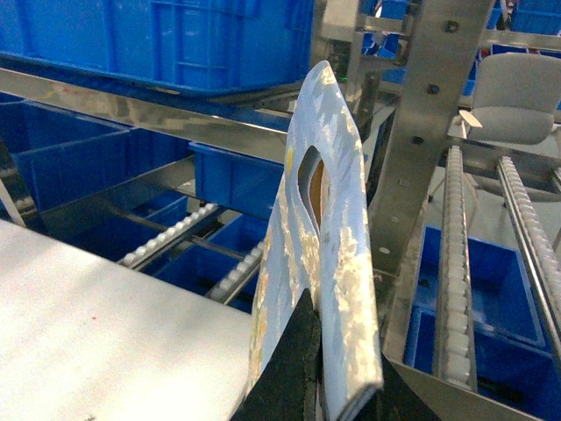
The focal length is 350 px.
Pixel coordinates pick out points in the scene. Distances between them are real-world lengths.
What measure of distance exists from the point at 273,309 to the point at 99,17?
0.430 meters

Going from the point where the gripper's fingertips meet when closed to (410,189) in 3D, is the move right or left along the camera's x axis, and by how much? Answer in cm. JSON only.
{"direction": "right", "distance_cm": 13.0}

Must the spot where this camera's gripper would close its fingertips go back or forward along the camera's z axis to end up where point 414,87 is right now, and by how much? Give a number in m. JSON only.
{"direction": "forward", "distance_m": 0.229}

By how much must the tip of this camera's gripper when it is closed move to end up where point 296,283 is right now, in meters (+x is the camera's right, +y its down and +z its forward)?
(-0.006, -0.001, 0.017)

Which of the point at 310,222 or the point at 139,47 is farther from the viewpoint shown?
the point at 139,47

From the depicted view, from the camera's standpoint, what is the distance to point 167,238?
0.902 metres

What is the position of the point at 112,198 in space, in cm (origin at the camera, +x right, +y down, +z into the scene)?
(-49.1, -5.9, 97.7)

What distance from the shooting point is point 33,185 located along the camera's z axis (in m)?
0.830

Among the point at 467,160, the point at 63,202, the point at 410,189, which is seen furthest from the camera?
the point at 467,160

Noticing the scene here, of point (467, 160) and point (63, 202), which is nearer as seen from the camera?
point (63, 202)

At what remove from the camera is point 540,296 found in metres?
0.495

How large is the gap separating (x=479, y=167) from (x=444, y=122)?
0.928 metres

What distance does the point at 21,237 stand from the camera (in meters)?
0.737

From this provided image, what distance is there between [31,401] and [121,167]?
29.53 inches

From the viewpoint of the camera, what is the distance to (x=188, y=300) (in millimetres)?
624

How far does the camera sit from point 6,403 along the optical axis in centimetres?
48.3

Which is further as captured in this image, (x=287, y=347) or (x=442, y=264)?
(x=442, y=264)

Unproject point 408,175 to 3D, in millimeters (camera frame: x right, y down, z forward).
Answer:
(133, -48, 385)

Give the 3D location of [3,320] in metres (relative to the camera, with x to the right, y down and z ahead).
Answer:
(-0.478, 0.170, 0.586)

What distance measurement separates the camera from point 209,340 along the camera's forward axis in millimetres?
565

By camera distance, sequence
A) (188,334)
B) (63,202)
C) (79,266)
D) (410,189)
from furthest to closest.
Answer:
1. (63,202)
2. (79,266)
3. (188,334)
4. (410,189)

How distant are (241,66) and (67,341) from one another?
19.85 inches

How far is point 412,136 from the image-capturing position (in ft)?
1.173

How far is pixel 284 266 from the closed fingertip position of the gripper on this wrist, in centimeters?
3.7

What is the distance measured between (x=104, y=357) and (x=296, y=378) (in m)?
0.580

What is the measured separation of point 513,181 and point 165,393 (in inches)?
36.61

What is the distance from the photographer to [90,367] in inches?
20.69
